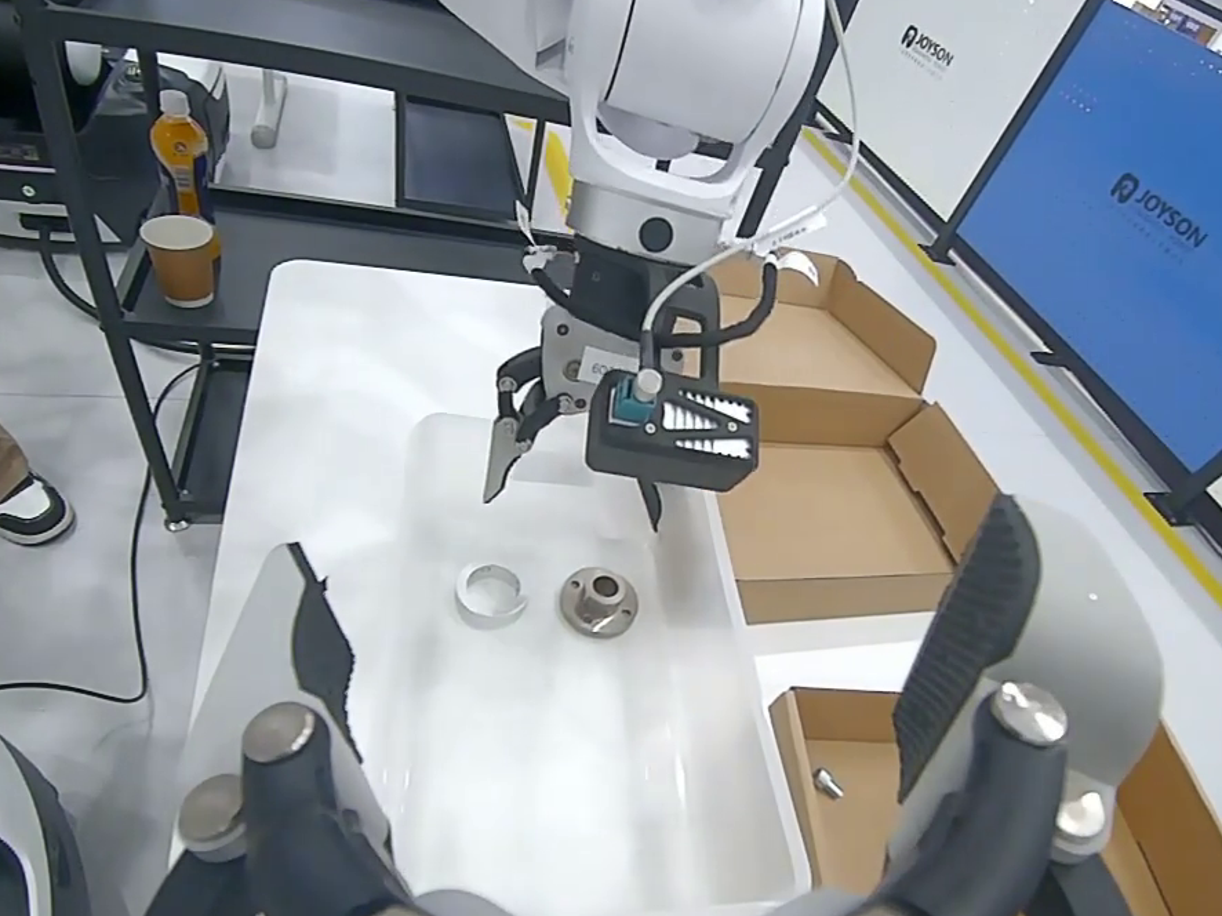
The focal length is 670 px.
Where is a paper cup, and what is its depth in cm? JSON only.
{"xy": [177, 240], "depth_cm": 77.5}
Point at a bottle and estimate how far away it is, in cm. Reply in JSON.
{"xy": [177, 140], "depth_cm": 77.4}
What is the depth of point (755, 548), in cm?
54.3
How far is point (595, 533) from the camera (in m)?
0.501
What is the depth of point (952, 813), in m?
0.069
